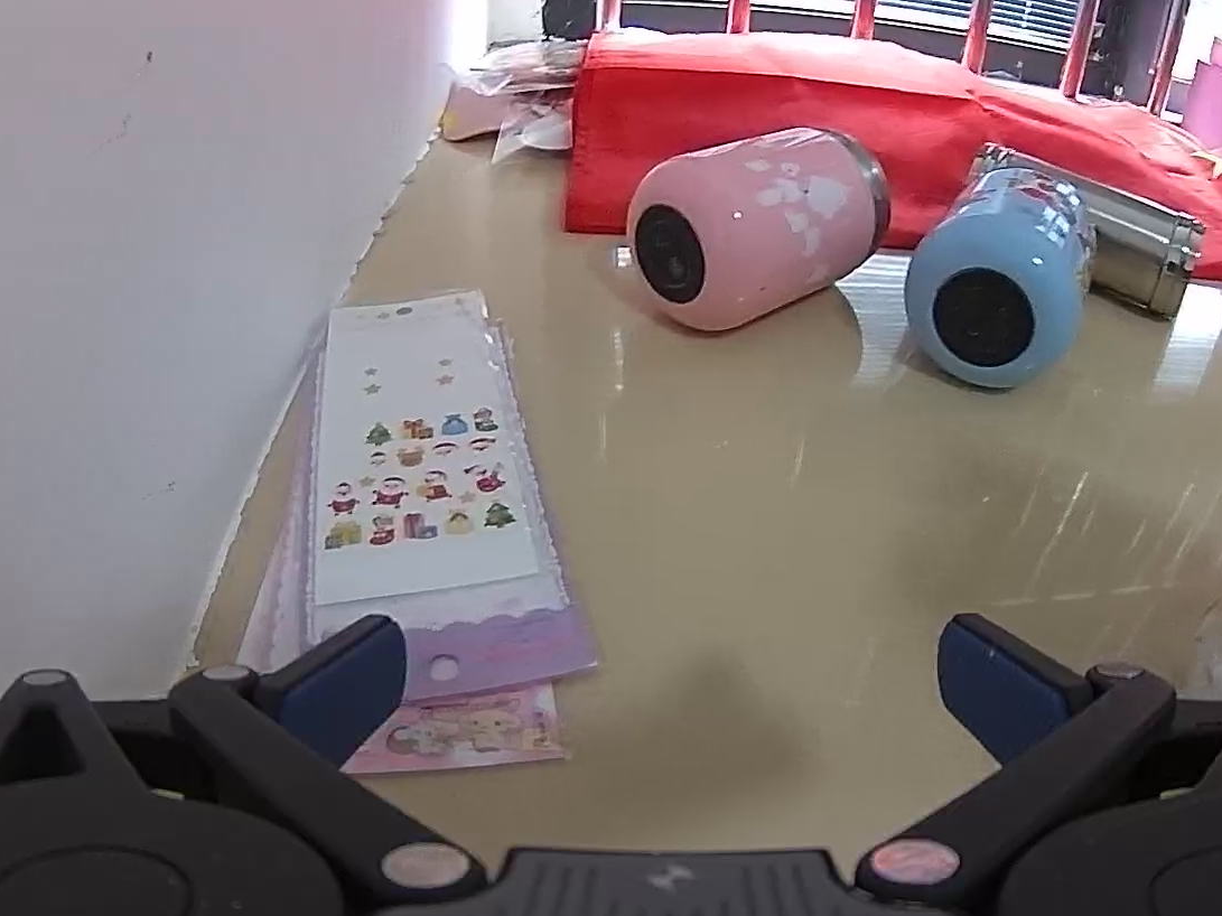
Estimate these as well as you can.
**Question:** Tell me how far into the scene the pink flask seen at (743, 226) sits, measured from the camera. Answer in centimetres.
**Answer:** About 34cm.

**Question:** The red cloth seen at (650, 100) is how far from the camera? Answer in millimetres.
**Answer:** About 565mm.

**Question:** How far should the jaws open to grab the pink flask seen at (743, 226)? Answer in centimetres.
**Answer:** About 8cm.

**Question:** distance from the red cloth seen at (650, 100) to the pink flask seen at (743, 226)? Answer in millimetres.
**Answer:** About 269mm.

